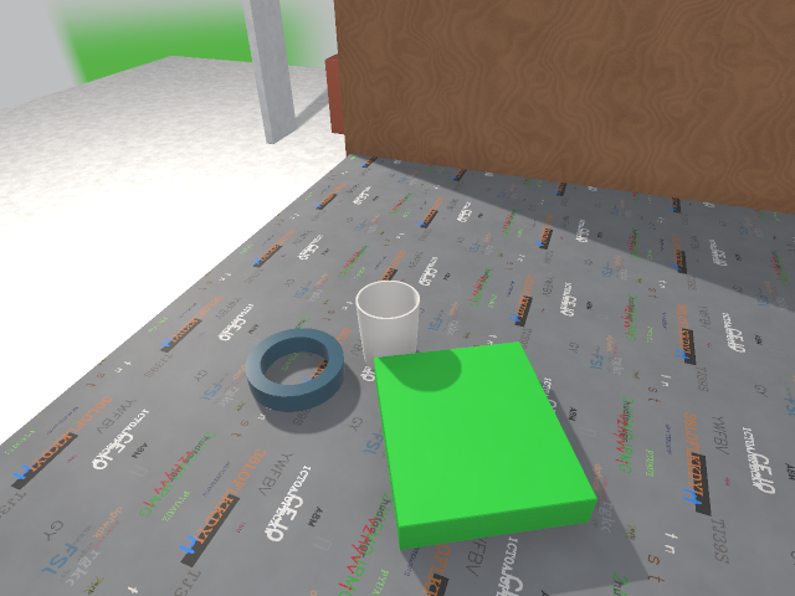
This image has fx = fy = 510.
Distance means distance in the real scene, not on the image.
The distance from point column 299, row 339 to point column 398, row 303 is 12.3cm.
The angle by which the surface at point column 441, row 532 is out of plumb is 0 degrees.
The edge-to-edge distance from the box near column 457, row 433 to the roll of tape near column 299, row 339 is 3.5cm.
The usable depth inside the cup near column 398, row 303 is 7.6cm.
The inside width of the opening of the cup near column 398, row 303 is 6.5cm.
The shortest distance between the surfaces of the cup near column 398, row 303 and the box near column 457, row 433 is 0.6cm.
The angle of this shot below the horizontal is 37 degrees.
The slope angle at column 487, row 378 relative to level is 0 degrees.
